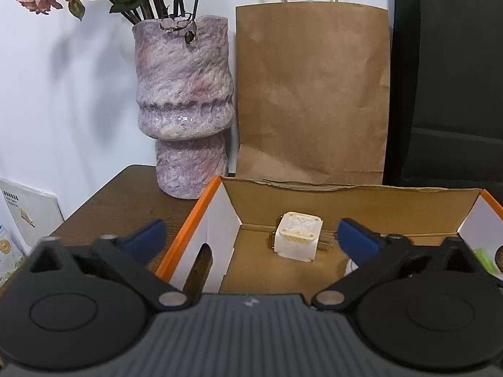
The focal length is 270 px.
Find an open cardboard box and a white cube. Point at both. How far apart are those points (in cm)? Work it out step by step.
Open cardboard box: at (344, 198), depth ≈ 27.3 cm
White cube: at (299, 236), depth ≈ 24.8 cm
Gap across the image ≈ 6.2 cm
Depth gap = 27.3 - 24.8 = 2.5 cm
Distance = sqrt(gap across the image^2 + depth gap^2) = sqrt(6.2^2 + 2.5^2) = 6.7 cm
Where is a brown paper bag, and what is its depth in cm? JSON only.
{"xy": [311, 86], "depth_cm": 32.0}
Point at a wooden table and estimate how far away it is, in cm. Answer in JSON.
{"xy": [124, 202], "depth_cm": 35.5}
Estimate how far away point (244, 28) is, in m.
0.333
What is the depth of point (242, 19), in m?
0.330
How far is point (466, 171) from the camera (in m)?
0.269
